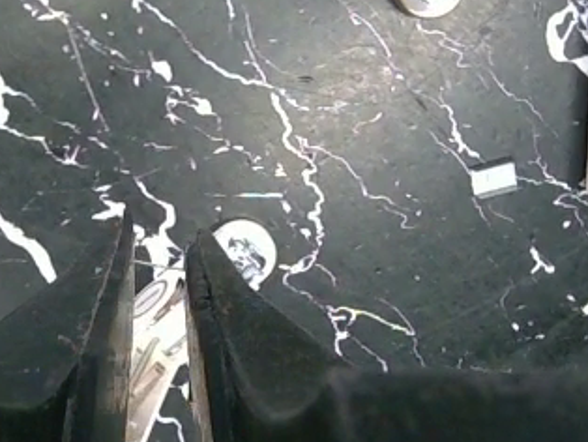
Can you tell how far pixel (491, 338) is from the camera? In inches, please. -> Somewhere near 13.9 in.
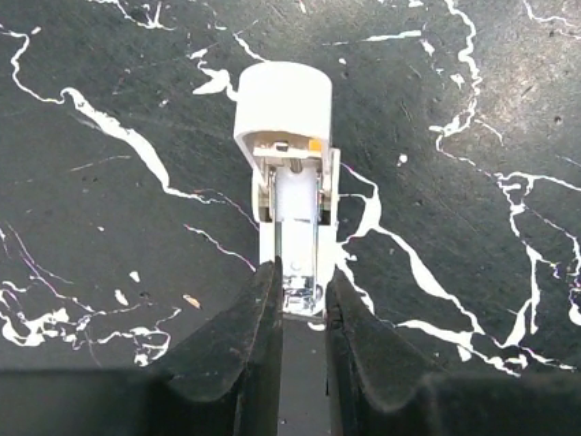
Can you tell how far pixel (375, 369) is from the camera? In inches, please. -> Somewhere near 3.1 in.
